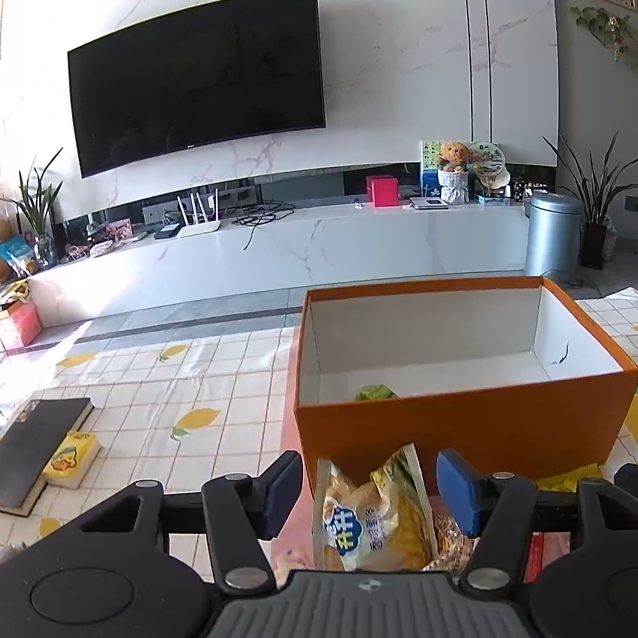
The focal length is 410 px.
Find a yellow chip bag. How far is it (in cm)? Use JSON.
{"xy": [374, 526], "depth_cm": 27.2}
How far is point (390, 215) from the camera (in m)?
1.669
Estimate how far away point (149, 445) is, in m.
0.417
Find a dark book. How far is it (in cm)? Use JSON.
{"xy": [41, 426], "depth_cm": 41.8}
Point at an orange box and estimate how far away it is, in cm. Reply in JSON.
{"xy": [497, 369], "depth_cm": 50.7}
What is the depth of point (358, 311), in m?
0.477
